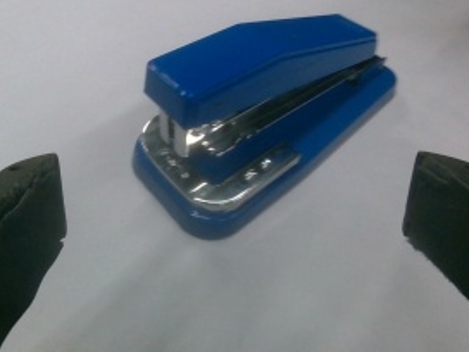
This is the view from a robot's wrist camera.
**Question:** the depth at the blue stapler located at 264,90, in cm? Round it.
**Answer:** The blue stapler located at 264,90 sits about 13 centimetres away.

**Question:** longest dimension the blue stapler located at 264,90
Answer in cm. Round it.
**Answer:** 11 centimetres, roughly.

